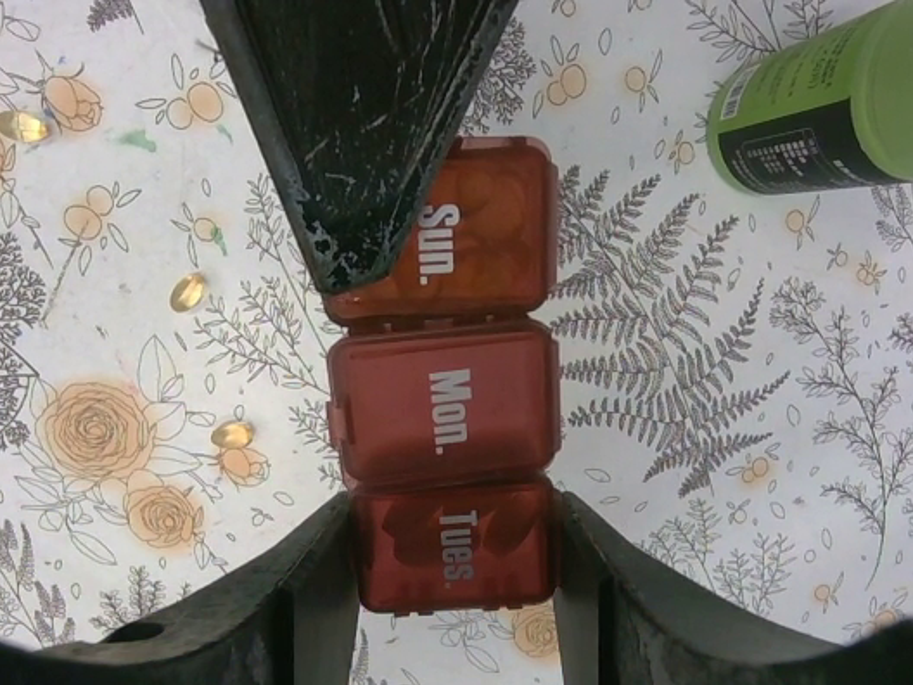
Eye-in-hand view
Is the pill box seen at 443,407's width under 1 centimeter? Answer in JSON. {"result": false}
Can you measure the green bottle seen at 893,96 to the pill box seen at 443,407 (centimetres)? Round it. Answer in JSON. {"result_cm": 15}
The pill box seen at 443,407, length end to end (centimetres)? Round it. Answer in JSON. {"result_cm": 4}
which is nearer, the pill box seen at 443,407 or the green bottle
Answer in JSON. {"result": "pill box"}
